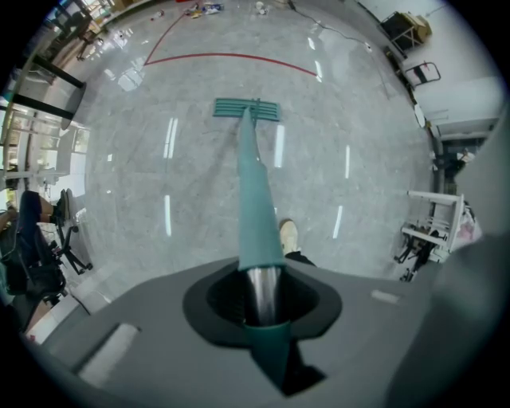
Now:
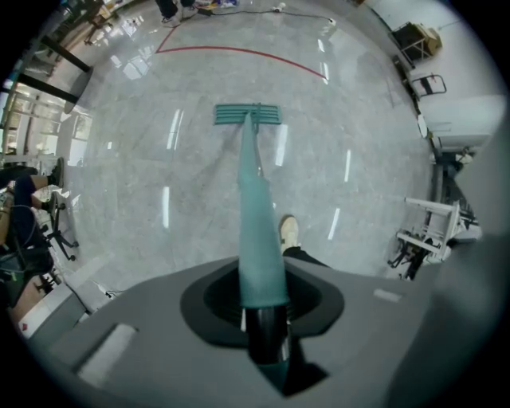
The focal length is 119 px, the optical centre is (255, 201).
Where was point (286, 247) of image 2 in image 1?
[286, 252]
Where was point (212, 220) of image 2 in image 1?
[209, 228]
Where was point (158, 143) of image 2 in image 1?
[151, 155]
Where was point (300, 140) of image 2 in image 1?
[294, 141]
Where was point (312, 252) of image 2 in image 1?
[313, 255]
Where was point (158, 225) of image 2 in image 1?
[157, 236]
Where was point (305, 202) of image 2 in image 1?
[303, 204]
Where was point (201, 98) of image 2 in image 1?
[189, 107]
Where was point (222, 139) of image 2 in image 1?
[213, 146]
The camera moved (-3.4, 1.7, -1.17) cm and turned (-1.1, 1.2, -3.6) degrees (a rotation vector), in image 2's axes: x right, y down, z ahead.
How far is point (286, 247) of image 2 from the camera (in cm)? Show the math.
Same point in image 1: (286, 252)
Lens distortion: small
With the camera's turn undone = (286, 252) rotated by (1.1, -1.2, 3.6) degrees = (280, 251)
Shift in x = 280 - 286 = -6 px, too small to triangulate
Depth by eye ~ 59.3 cm
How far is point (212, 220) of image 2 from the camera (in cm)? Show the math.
Same point in image 1: (209, 228)
Lens distortion: small
With the camera's turn undone = (209, 228) rotated by (1.1, -1.2, 3.6) degrees = (205, 223)
Shift in x = 205 - 212 = -7 px, too small to triangulate
Depth by eye ~ 57.0 cm
